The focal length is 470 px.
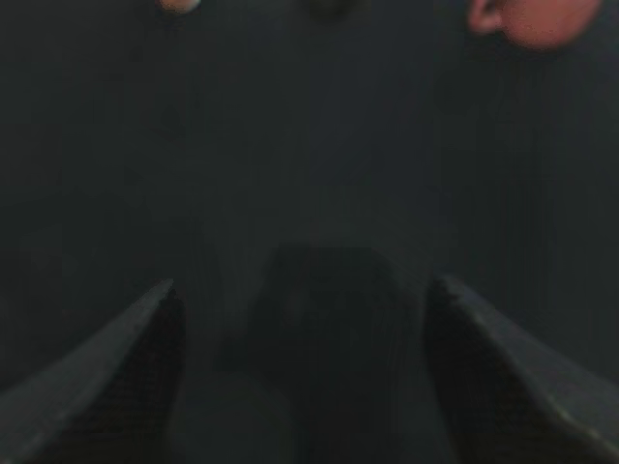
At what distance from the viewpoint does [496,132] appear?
32.8 centimetres

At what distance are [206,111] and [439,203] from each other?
177 millimetres

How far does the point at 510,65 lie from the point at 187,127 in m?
0.240

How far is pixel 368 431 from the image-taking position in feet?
0.847

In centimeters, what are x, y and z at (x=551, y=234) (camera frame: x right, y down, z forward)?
(14.8, 1.2, 29.6)

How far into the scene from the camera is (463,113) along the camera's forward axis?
0.336 metres

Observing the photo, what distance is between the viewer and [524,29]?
35.0 centimetres

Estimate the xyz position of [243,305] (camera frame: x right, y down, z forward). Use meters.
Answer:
(-0.041, 0.055, 0.286)

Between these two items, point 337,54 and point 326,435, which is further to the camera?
point 337,54

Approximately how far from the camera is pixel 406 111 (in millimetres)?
339

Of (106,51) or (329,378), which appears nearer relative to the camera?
(329,378)

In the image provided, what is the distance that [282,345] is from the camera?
27.7 cm

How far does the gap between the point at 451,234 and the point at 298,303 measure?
0.105 metres

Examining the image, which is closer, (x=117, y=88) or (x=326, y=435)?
(x=326, y=435)

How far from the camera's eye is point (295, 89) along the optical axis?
350mm

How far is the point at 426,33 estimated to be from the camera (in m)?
0.367

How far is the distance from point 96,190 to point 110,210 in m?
0.019

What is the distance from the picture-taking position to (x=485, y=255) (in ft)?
0.957

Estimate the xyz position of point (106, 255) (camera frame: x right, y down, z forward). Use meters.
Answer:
(-0.129, 0.026, 0.301)

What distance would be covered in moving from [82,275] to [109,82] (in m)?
0.150

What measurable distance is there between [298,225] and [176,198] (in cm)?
8.4
